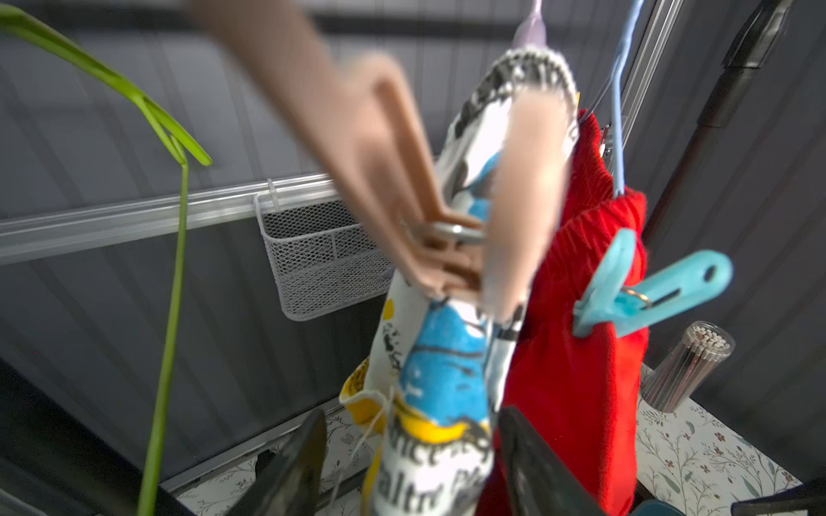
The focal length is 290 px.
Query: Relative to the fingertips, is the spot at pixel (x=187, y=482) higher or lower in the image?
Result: In the image, the spot at pixel (x=187, y=482) appears lower than the fingertips.
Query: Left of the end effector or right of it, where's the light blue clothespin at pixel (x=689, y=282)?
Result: Right, that's it.
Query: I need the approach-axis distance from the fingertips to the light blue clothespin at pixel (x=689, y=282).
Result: About 4.7 cm, forward only.
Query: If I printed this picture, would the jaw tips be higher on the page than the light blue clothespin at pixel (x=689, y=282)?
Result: No.
